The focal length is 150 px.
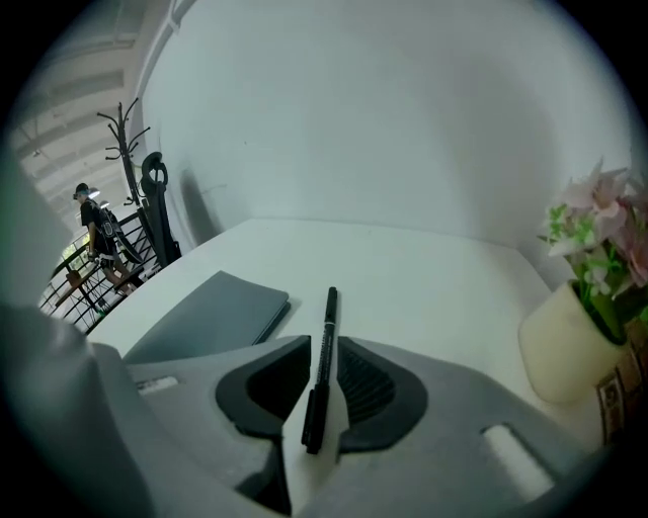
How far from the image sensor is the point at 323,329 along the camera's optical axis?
0.152m

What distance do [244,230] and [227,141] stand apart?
1.147 feet

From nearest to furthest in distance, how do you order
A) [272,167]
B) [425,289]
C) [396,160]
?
1. [425,289]
2. [396,160]
3. [272,167]

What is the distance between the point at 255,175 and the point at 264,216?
0.470ft

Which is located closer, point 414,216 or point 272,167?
point 414,216

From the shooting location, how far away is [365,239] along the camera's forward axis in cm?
31.0

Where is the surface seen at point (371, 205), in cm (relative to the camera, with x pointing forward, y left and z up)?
(35.0, -11.3, 12.3)

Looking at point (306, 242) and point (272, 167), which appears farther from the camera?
point (272, 167)

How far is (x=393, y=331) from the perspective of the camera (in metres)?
0.140

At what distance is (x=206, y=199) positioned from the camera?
0.654m

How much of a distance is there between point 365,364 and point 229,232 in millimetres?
523

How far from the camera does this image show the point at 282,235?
0.370 m

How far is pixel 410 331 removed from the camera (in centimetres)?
13.6

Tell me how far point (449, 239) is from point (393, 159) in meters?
0.210

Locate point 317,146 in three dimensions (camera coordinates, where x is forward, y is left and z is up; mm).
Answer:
(326, 16, 270)

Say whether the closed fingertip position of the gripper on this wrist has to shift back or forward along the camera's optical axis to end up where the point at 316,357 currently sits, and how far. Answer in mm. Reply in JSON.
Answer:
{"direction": "forward", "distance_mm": 23}

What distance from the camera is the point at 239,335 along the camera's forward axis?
136 mm

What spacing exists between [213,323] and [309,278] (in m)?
0.139

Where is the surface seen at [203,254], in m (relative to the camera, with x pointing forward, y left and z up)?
(0.338, 0.314, 0.006)

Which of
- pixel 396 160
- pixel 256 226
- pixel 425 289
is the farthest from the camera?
pixel 256 226

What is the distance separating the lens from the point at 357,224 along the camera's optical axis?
0.383 meters

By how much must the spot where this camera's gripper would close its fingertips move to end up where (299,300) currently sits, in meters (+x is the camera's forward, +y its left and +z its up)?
(0.082, 0.025, -0.003)

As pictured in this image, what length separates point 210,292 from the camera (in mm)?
193

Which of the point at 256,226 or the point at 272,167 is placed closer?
the point at 272,167

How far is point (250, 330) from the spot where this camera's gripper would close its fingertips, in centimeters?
8.0

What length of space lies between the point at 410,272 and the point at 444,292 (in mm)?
57

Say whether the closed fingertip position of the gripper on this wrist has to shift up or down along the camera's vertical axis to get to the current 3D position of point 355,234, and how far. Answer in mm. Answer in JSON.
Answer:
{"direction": "up", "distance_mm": 103}
